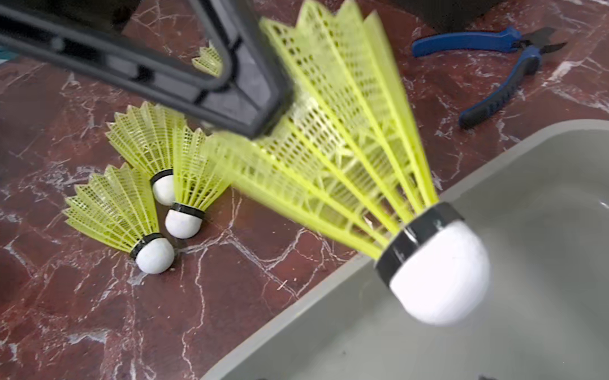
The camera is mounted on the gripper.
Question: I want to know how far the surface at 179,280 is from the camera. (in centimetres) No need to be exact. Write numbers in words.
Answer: Thirty-two centimetres.

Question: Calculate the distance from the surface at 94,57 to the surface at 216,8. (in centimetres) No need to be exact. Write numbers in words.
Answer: Three centimetres.

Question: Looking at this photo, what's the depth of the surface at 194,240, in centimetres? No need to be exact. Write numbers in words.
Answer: Thirty-four centimetres.

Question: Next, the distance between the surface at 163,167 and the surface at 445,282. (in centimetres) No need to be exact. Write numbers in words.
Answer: Thirty-one centimetres.

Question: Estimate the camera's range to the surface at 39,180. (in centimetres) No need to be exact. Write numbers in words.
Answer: Forty-two centimetres.

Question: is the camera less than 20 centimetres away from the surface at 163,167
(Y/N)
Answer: N.

